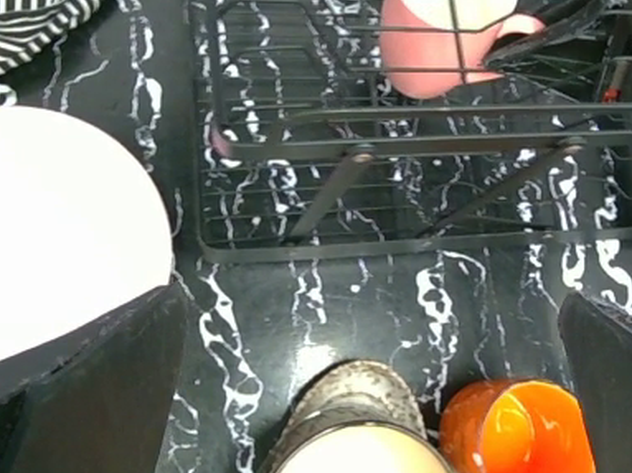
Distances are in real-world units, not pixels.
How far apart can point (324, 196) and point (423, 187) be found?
0.718 feet

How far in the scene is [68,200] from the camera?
464 millimetres

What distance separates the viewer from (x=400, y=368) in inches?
19.12

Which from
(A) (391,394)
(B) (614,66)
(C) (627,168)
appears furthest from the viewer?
(C) (627,168)

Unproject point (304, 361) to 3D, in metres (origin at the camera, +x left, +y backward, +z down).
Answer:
(0.007, -0.475, 0.091)

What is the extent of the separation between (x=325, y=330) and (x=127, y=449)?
0.367m

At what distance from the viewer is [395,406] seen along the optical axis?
47.2 cm

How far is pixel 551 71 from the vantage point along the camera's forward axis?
41.4cm

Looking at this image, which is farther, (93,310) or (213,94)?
(93,310)

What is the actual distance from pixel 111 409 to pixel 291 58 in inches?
17.45

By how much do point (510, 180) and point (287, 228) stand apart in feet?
0.686

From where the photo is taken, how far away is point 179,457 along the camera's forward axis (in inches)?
17.68

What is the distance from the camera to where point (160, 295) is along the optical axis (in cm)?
13.9

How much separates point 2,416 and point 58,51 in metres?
0.462

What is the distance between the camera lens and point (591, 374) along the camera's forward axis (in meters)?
0.127

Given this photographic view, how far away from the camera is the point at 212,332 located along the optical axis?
0.468 m

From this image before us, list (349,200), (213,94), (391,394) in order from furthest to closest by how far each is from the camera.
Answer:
(349,200)
(391,394)
(213,94)

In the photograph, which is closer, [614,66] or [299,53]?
[614,66]

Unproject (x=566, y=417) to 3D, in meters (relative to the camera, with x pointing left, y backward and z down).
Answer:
(-0.172, -0.427, 0.125)

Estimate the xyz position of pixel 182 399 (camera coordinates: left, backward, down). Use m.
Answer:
(0.091, -0.456, 0.112)

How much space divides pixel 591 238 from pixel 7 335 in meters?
0.446

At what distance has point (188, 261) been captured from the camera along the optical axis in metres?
0.475

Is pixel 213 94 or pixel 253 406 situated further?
pixel 253 406
